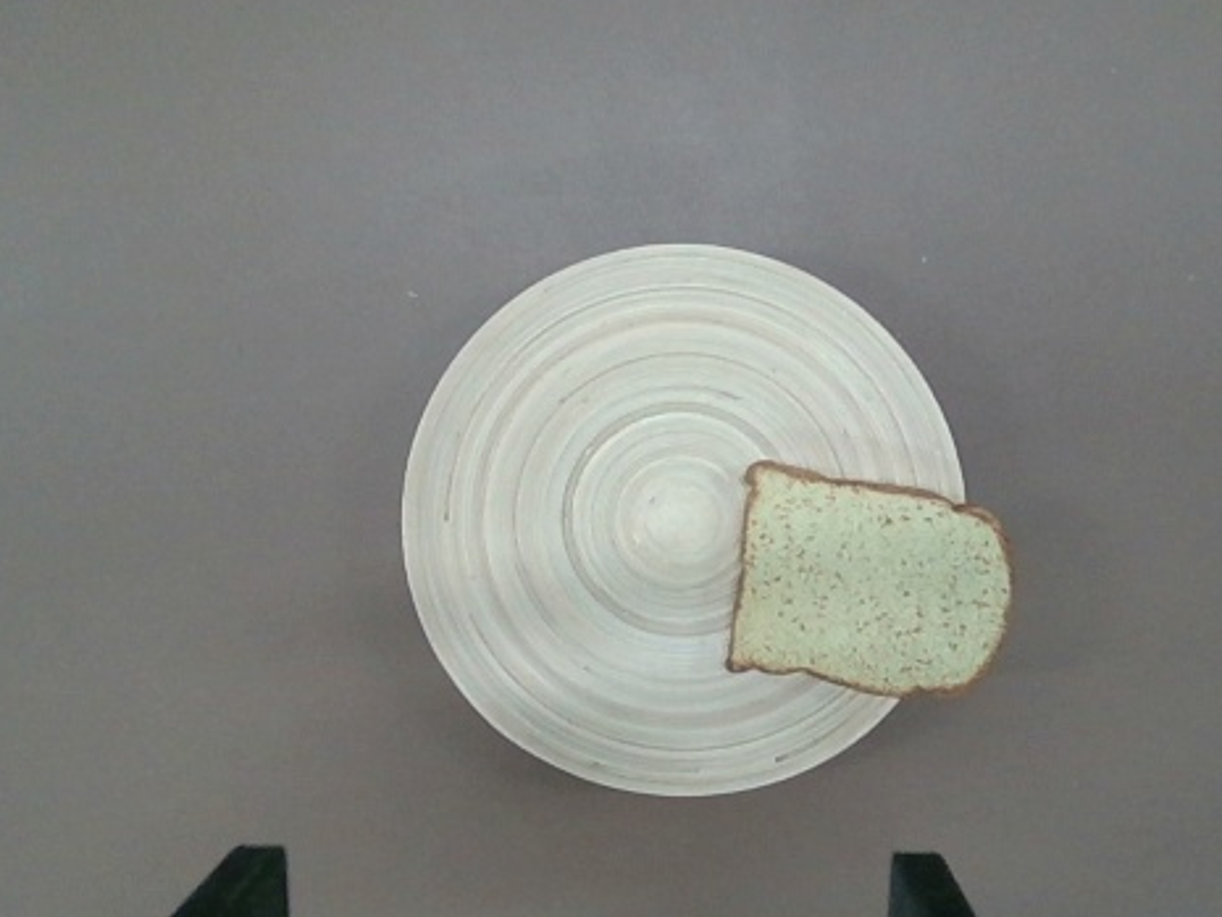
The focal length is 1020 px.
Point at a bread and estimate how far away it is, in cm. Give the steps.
Position in the image: (873, 587)
Edge pixels: (741, 565), (1008, 606)
Size in the image = √((1008 − 741)² + (606 − 565)²) = 270 px
Actual size ≈ 13.9 cm
Depth = focal length × actual size / size in the image = 1020 × 13.9 / 270 = 52.5 cm
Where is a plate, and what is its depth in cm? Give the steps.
Position in the image: (600, 421)
Edge pixels: (584, 776), (759, 258)
Size in the image = √((759 − 584)² + (776 − 258)²) = 547 px
Actual size ≈ 29.6 cm
Depth = focal length × actual size / size in the image = 1020 × 29.6 / 547 = 55.2 cm
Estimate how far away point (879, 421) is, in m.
0.537
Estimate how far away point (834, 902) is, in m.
0.609
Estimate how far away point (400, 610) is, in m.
0.589
